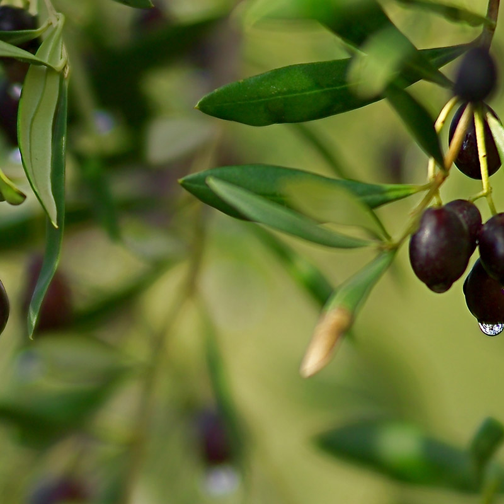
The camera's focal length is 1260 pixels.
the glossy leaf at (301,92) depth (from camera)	27cm.
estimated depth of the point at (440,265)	25cm.
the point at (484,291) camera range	26cm.
